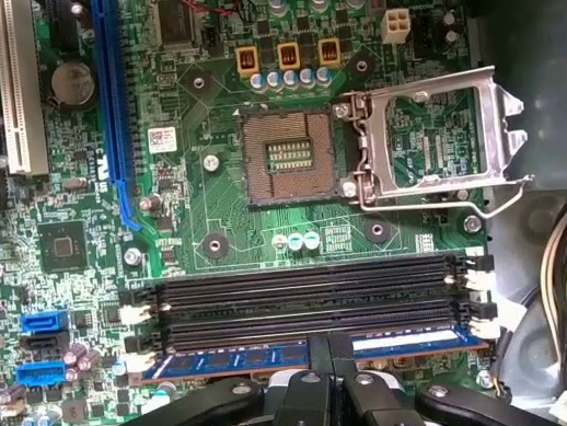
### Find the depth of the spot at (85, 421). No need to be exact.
205 mm

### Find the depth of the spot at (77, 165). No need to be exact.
203 mm

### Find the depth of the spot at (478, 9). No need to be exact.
201 mm

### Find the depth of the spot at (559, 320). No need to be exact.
194 mm

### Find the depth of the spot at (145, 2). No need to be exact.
200 mm

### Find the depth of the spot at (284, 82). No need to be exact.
196 mm

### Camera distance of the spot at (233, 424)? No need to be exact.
103 mm

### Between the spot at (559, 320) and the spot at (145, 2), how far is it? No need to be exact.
240 mm

